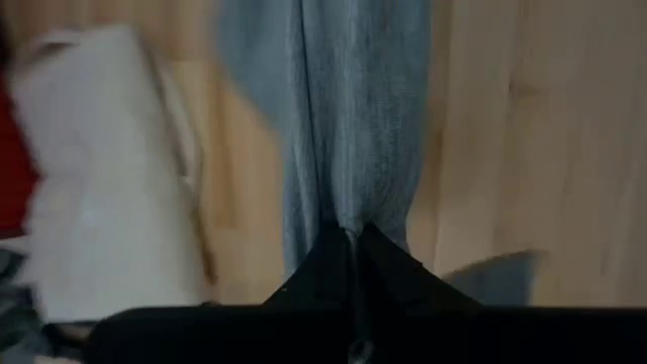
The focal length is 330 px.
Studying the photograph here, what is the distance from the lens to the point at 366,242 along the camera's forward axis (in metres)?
0.089

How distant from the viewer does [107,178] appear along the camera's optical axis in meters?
0.326

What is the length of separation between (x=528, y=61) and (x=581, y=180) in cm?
10.1

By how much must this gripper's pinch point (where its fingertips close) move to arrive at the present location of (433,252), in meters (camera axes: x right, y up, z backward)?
(0.086, -0.042, -0.185)

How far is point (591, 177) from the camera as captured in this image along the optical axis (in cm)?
25.0

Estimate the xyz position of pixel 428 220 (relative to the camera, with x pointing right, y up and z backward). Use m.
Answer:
(0.091, -0.032, -0.290)

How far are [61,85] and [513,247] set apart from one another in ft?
1.460

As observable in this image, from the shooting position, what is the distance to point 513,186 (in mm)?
266

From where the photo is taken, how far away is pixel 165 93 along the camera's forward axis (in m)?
0.336

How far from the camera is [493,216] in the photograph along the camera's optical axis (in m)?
0.275

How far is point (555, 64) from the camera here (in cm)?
24.2

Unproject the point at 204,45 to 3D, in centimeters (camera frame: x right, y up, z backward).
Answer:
(-11.8, 13.5, -31.6)

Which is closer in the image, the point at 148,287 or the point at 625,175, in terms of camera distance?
the point at 625,175

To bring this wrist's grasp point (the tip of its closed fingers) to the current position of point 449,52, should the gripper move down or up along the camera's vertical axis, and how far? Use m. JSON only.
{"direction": "up", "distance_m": 0.124}

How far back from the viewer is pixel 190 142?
0.339 meters

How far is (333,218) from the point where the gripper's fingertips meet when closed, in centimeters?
1.1

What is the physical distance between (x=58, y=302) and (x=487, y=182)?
471 millimetres

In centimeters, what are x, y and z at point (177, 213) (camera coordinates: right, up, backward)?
(-15.3, -3.0, -33.5)

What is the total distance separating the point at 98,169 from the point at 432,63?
1.092 feet

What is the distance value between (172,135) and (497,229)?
1.059 feet

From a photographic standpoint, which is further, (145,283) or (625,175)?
(145,283)

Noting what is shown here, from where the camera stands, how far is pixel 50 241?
0.362 metres

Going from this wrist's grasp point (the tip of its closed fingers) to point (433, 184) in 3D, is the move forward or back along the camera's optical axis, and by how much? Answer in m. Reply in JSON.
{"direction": "forward", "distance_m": 0.173}

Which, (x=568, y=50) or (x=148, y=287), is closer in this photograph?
(x=568, y=50)

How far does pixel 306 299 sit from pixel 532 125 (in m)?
0.263
